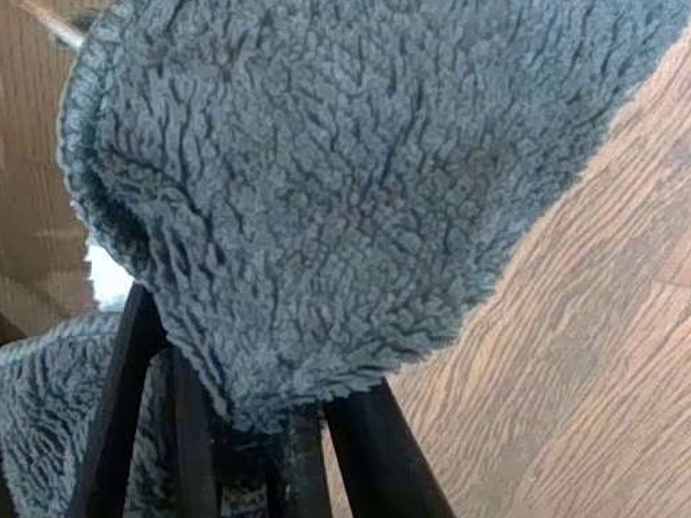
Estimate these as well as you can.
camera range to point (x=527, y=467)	0.564 m
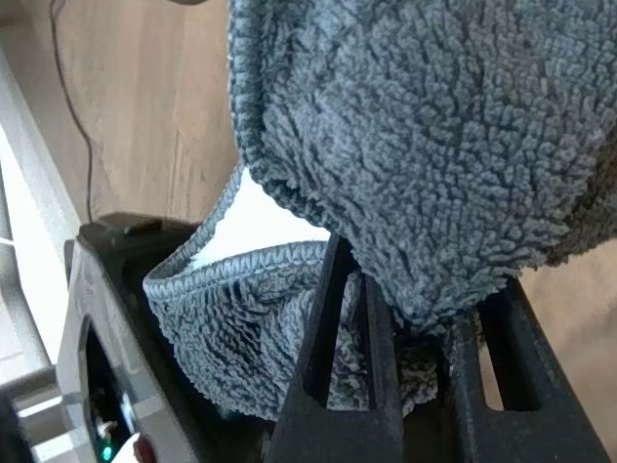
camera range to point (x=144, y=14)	0.880 m
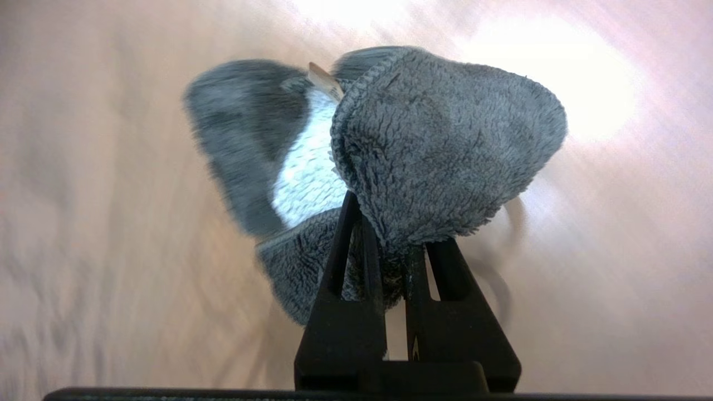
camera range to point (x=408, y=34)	0.137 m
